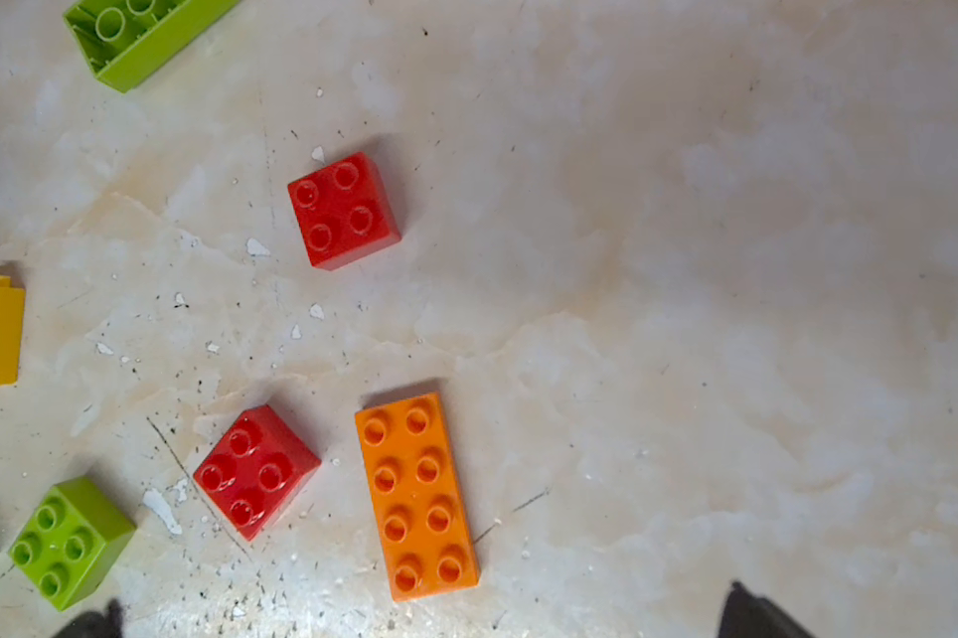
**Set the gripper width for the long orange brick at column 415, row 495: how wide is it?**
To fit around the long orange brick at column 415, row 495, the fingers should spread 1.3 inches.

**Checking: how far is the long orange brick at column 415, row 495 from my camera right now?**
The long orange brick at column 415, row 495 is at a depth of 9.4 inches.

